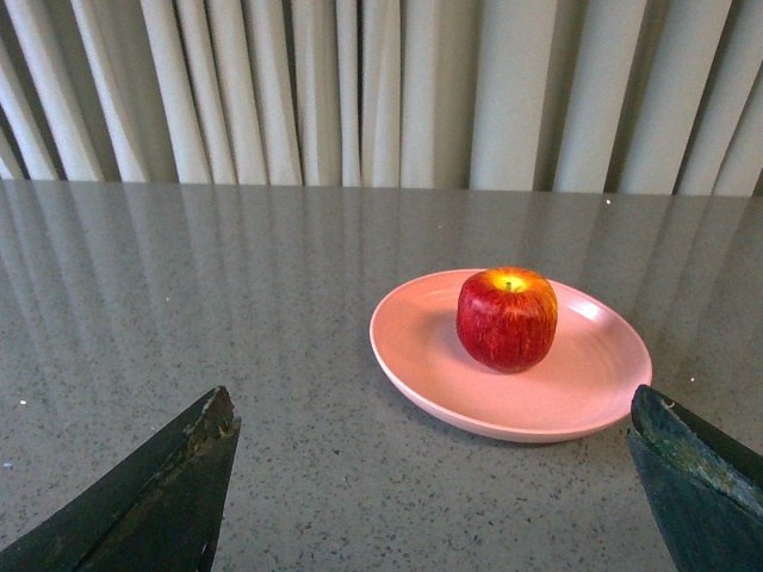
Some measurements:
Distance from the claw tips to the apple is estimated at 212 mm.
Distance from the fingertips to the plate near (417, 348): 261 mm.
